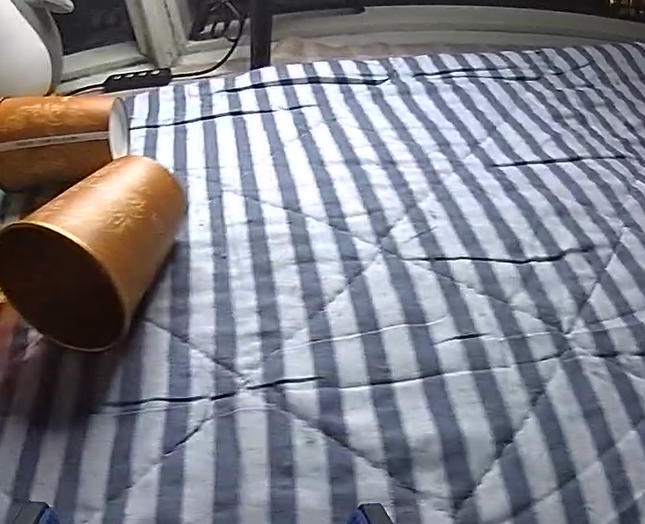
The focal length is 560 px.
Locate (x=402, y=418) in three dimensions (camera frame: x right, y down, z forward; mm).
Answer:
(33, 60, 213)

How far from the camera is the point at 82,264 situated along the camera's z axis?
10.32 inches

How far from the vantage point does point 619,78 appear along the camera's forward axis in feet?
1.451

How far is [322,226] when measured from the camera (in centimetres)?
30.6

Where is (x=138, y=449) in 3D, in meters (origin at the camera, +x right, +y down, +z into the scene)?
(-0.072, 0.074, 0.205)

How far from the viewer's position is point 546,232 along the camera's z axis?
29.5 centimetres

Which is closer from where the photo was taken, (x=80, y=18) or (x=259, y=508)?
(x=259, y=508)

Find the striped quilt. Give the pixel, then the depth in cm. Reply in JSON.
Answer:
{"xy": [471, 329], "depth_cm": 24.7}

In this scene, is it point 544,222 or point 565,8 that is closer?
point 544,222

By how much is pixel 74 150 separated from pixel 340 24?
0.351m

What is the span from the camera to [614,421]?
206mm

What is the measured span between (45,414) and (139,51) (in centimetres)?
46.4

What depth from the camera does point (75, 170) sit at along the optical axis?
34.3 centimetres

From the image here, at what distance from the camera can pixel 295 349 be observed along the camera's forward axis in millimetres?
241

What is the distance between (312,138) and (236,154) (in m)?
0.053

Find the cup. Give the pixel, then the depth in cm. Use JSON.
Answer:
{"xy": [115, 230], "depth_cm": 22.8}

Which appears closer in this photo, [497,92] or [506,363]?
[506,363]

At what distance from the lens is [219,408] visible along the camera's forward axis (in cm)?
22.1

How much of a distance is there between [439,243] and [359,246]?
0.042 m
